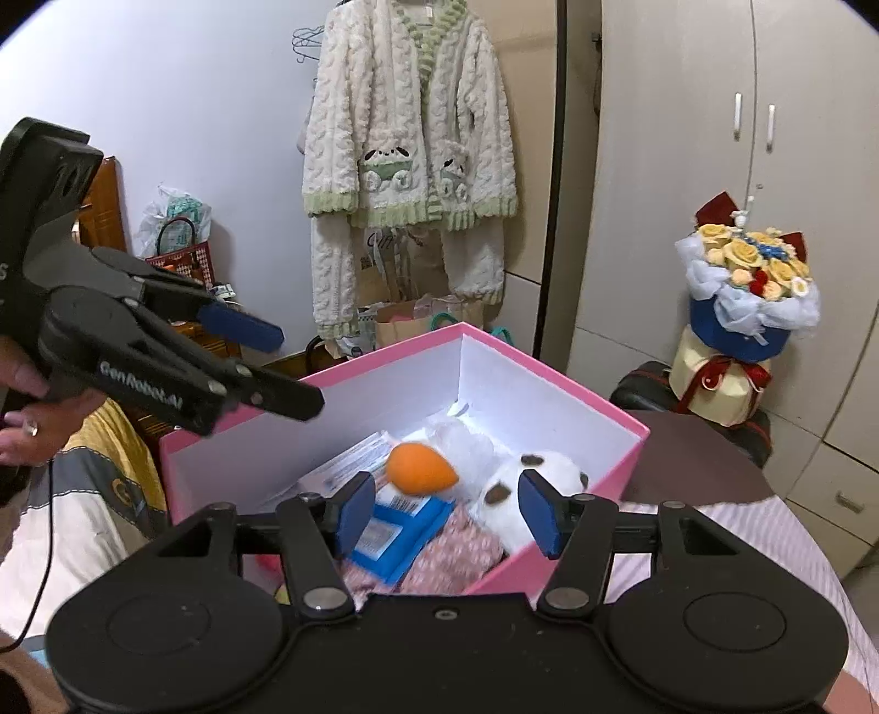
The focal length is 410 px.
Side to side, the width of the orange egg-shaped sponge is about 4.7 cm.
